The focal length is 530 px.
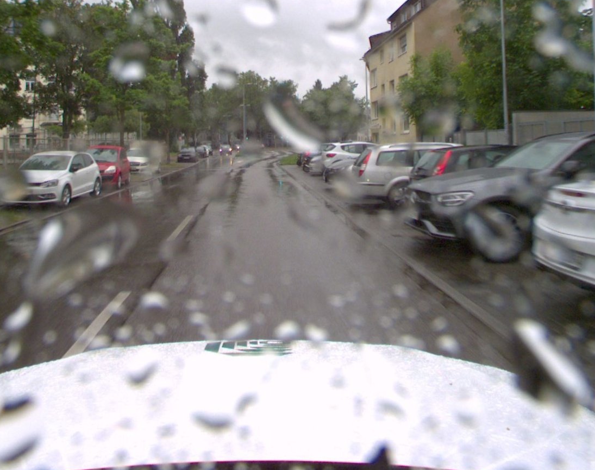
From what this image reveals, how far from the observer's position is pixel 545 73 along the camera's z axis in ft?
69.2

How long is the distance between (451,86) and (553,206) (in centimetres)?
2637

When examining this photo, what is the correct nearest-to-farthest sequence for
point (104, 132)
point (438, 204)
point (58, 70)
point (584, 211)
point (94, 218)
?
point (584, 211), point (438, 204), point (94, 218), point (58, 70), point (104, 132)

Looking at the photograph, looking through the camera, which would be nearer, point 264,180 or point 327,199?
point 327,199

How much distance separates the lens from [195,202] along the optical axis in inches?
540

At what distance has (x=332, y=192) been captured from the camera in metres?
16.0

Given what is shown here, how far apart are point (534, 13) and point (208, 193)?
15.0m

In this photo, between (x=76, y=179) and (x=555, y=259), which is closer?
(x=555, y=259)

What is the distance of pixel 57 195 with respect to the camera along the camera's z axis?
1295 cm

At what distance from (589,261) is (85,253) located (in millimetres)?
6031

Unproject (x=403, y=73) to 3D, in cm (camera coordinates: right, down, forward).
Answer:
(699, -1078, 3517)

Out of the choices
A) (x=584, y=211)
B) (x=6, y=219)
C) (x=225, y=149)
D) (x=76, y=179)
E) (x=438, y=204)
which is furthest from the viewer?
(x=225, y=149)

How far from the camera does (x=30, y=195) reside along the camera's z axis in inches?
498

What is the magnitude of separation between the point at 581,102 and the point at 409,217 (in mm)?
17849

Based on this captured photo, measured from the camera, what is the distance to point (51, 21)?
13.7m

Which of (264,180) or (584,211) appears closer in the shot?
(584,211)

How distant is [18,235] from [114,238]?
18.4 ft

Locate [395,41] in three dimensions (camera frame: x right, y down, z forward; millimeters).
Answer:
(6780, -13495, 36326)

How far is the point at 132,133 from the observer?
5092cm

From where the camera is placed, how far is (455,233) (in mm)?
7024

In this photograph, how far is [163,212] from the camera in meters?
12.0

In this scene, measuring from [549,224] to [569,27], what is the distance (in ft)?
69.2

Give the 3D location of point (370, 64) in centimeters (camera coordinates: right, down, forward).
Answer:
(613, -1442, 4416)
